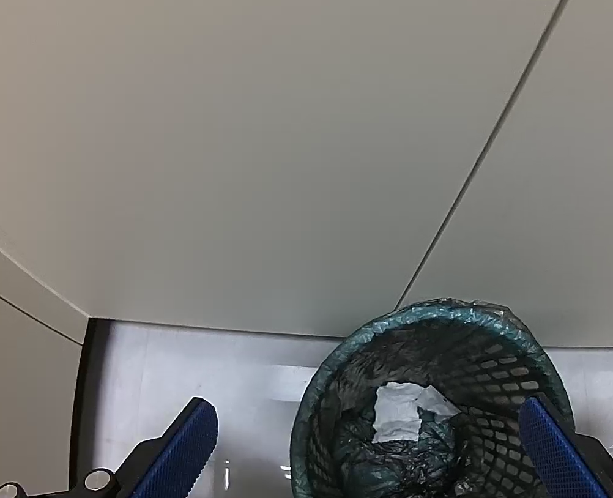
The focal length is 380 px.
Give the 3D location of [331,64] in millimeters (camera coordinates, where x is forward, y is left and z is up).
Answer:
(141, -7, 76)

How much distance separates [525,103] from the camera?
0.449 ft

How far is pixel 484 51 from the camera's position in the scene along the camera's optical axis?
12.1 cm

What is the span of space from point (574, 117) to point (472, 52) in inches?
2.40

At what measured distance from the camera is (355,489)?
460 mm

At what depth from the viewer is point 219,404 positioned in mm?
537

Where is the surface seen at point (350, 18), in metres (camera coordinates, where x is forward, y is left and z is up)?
(0.120, -0.012, 0.086)

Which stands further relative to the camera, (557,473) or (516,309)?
(516,309)

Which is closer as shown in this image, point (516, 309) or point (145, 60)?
point (145, 60)

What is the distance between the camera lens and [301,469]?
27.1 centimetres

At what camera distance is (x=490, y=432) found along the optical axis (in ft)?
1.284

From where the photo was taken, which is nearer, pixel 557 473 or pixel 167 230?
pixel 557 473

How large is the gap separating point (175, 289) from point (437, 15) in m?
0.342

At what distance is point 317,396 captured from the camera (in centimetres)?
30.2

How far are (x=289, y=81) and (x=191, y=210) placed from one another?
126mm

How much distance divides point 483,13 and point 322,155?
4.20 inches

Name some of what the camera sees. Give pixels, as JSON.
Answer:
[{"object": "dark mesh waste bin", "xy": [516, 350]}]

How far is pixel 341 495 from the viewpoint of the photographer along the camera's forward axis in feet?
1.230
